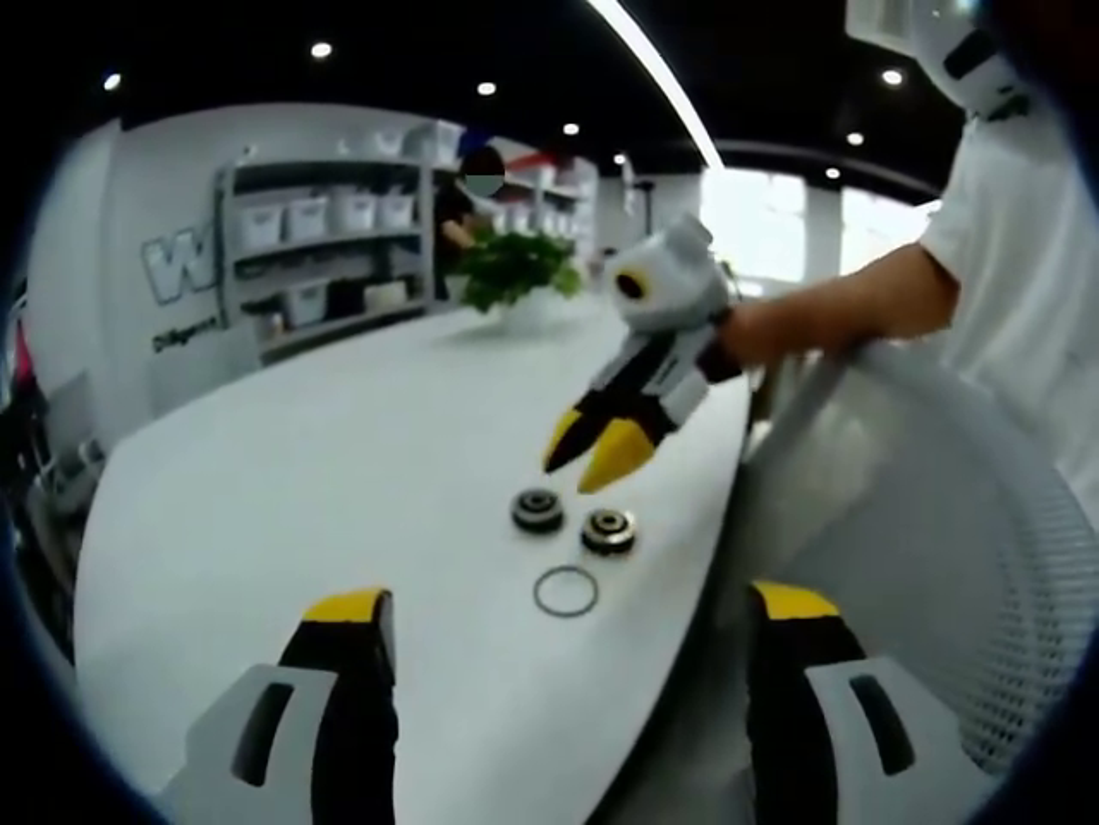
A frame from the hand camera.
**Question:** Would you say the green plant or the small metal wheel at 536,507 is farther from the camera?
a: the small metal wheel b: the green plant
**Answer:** b

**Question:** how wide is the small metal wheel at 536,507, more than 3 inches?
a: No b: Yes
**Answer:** a

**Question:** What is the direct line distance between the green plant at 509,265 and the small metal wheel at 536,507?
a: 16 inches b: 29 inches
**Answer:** b

